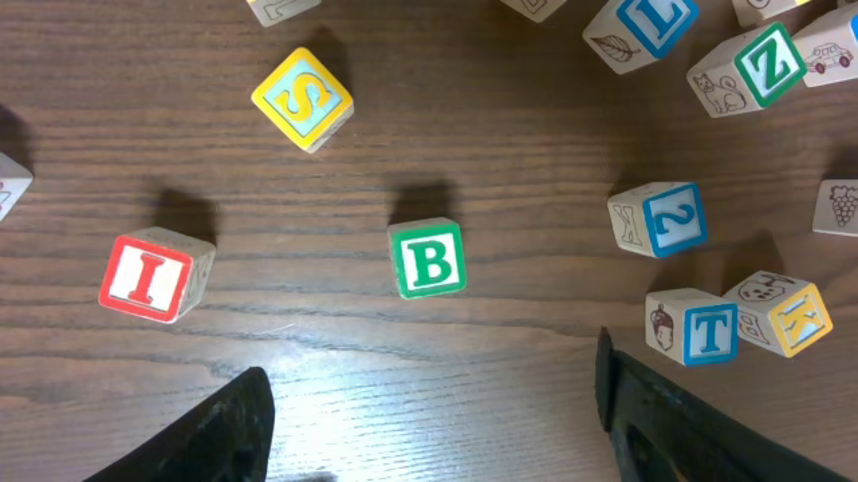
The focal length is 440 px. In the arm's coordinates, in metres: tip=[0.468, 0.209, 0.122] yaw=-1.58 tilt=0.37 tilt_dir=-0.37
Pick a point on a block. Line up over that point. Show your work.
Block: at (302, 98)
Where the gripper would land: (391, 287)
Error right in the image ≈ -0.038 m
Error up in the image ≈ 0.085 m
Image right, in the arm's axes = (cos(yaw), sin(yaw)) = (cos(-1.58), sin(-1.58)) = (-0.009, -1.000)
Image up, in the arm's axes = (-sin(yaw), cos(yaw)) = (1.000, -0.009)
Move = error right * image right + error up * image up = -0.038 * (-0.009, -1.000) + 0.085 * (1.000, -0.009) = (0.085, 0.037) m
New position = tip + move = (0.468, 0.209) + (0.085, 0.037) = (0.553, 0.246) m
Distance to move = sqrt(0.085^2 + 0.037^2) = 0.093 m
Lined up before the move (within 0.02 m)? 0.093 >= 0.02, so no
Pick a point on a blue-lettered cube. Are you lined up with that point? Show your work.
Blue-lettered cube: at (692, 319)
Where the gripper would land: (391, 287)
Error right in the image ≈ 0.145 m
Error up in the image ≈ -0.013 m
Image right, in the arm's axes = (cos(yaw), sin(yaw)) = (cos(-1.58), sin(-1.58)) = (-0.009, -1.000)
Image up, in the arm's axes = (-sin(yaw), cos(yaw)) = (1.000, -0.009)
Move = error right * image right + error up * image up = 0.145 * (-0.009, -1.000) + (-0.013) * (1.000, -0.009) = (-0.014, -0.145) m
New position = tip + move = (0.468, 0.209) + (-0.014, -0.145) = (0.454, 0.064) m
Distance to move = sqrt((-0.014)^2 + (-0.145)^2) = 0.146 m
Lined up (within 0.02 m)? 0.146 >= 0.02, so no
